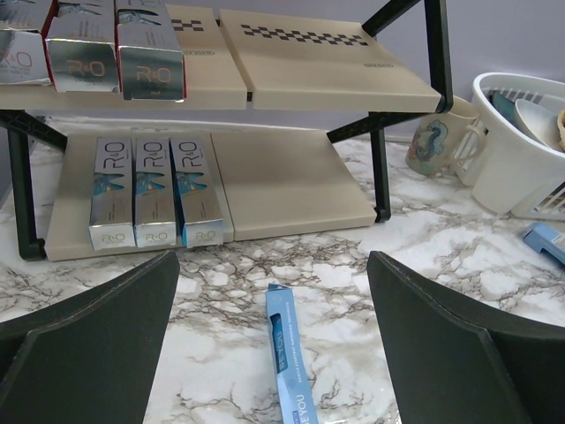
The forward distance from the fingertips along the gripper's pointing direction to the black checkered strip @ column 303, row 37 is 42.1 cm.
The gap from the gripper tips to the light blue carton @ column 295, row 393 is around 23.9 cm.
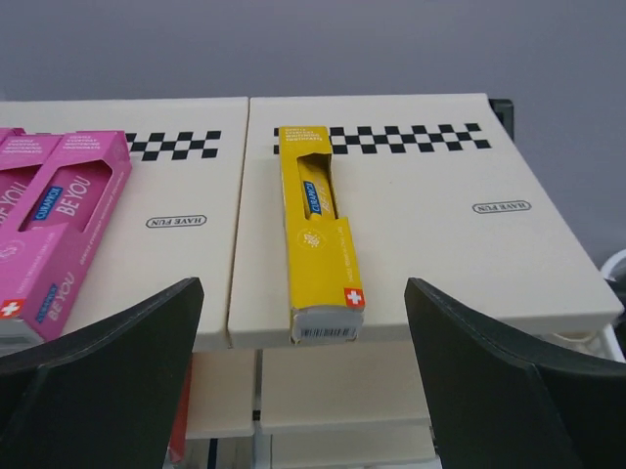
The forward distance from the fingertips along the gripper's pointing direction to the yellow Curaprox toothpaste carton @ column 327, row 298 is 1.0 cm.
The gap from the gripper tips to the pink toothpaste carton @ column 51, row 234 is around 15.3 cm.
